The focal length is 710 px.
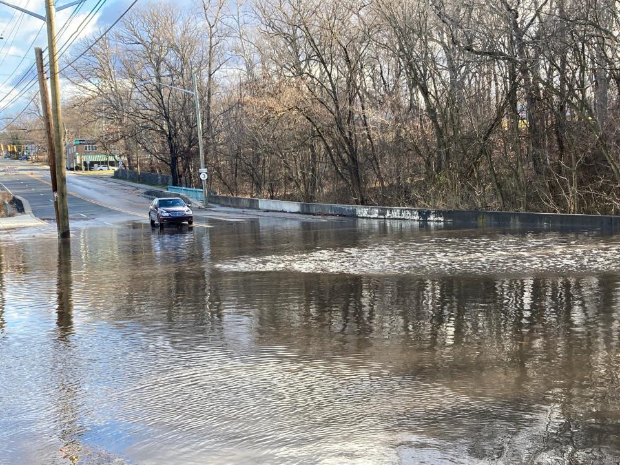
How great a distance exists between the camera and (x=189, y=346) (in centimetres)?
834

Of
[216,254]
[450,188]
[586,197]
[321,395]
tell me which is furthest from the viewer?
[450,188]

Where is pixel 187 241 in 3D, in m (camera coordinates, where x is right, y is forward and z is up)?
(-4.10, 23.83, -0.29)

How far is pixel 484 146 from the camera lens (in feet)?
101

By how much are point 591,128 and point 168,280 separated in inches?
699

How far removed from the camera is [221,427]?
554 centimetres

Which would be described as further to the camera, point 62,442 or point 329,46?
point 329,46

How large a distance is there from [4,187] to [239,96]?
2903cm

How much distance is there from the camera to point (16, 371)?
7.46 m

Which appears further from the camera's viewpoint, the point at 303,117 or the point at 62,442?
the point at 303,117

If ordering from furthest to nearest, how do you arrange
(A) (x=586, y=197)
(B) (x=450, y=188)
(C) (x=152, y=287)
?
(B) (x=450, y=188)
(A) (x=586, y=197)
(C) (x=152, y=287)

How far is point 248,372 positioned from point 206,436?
176cm

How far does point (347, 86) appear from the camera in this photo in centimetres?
4031

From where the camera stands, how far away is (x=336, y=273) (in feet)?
46.8

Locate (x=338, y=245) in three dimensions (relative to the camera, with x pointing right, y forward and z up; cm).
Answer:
(81, 2003, -37)

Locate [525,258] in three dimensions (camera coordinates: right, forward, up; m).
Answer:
(4.73, 15.62, -0.56)

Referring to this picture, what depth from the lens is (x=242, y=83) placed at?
187 feet

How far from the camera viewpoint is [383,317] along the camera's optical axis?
9.75 m

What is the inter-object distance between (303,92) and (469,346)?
33389 mm

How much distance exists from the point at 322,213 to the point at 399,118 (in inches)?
252

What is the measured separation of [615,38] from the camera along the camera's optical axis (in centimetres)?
2281

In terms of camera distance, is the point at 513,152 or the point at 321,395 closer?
the point at 321,395

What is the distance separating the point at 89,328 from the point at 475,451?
6.21m
